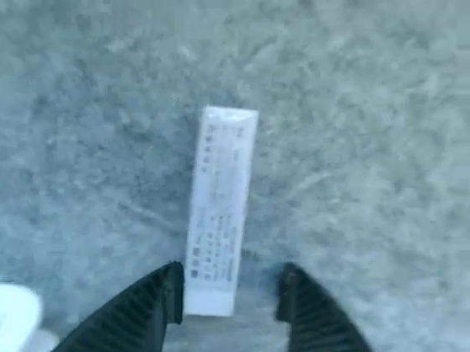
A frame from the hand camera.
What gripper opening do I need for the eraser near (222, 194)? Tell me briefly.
Maybe 1.8cm.
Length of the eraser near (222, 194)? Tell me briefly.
Approximately 6.8cm.
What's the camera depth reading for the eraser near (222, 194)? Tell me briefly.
Close to 12.2cm.
